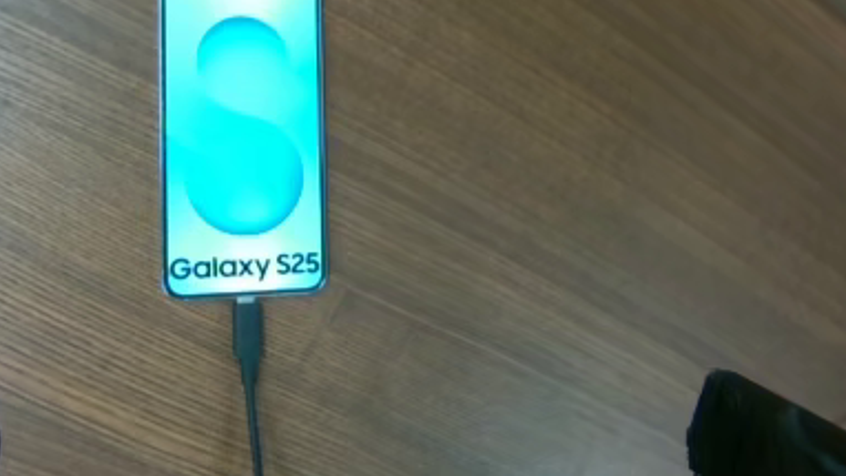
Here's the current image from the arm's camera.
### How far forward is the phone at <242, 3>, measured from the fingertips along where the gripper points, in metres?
0.247 metres

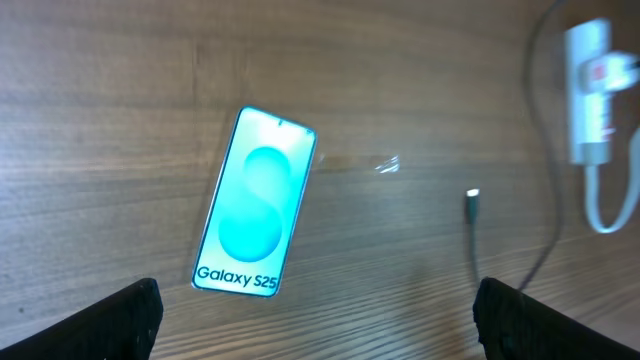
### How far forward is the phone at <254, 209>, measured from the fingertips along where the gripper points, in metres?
0.153 metres

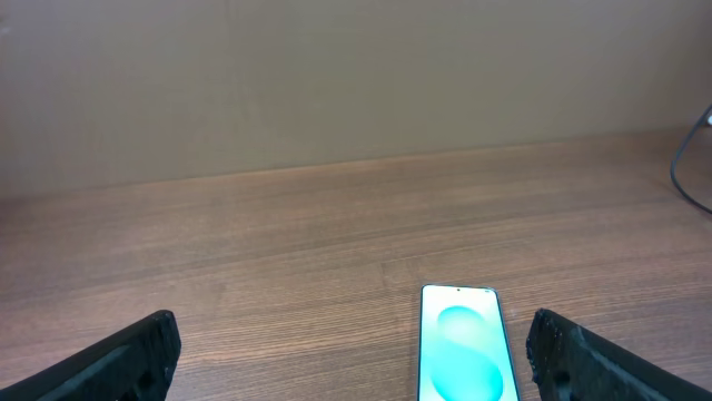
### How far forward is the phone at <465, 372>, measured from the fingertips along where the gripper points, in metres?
0.112 metres

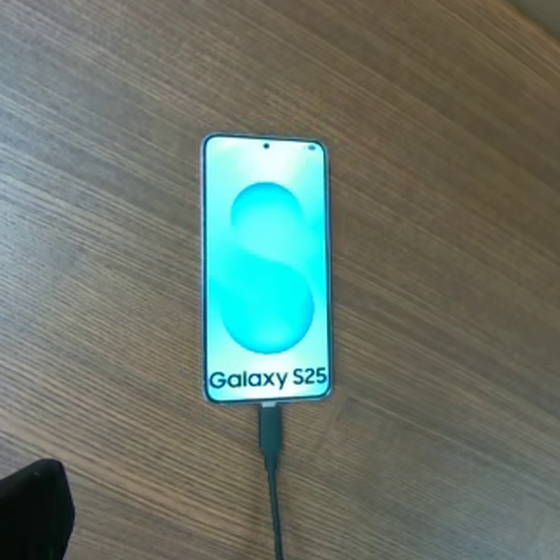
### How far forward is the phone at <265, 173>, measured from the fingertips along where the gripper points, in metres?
0.246 metres

